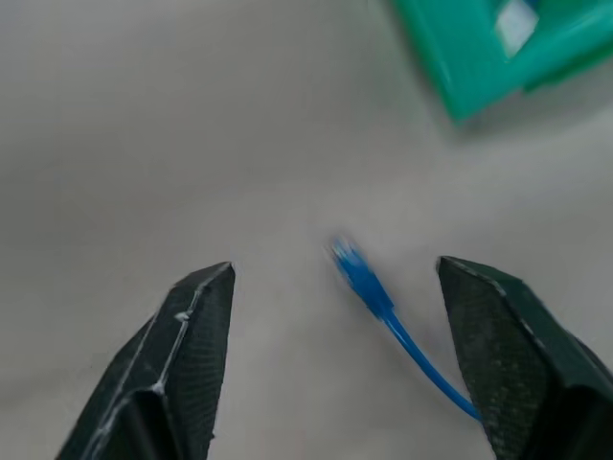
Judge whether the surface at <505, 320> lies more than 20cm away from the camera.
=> no
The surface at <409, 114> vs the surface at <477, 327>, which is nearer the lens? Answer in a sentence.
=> Looking at the surface at <409, 114> and the surface at <477, 327>, what sits nearer the lens is the surface at <477, 327>.
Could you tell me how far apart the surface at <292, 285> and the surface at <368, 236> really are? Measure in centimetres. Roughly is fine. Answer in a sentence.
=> The estimated distance from the surface at <368, 236> to the surface at <292, 285> is 4cm.
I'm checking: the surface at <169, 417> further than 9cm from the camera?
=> no
